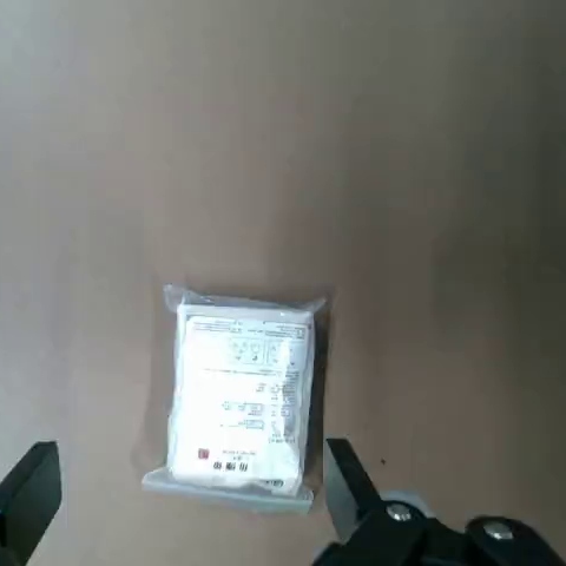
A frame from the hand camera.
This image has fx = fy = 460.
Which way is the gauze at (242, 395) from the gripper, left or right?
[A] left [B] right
B
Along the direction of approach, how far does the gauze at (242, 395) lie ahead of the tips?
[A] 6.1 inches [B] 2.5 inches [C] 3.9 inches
C
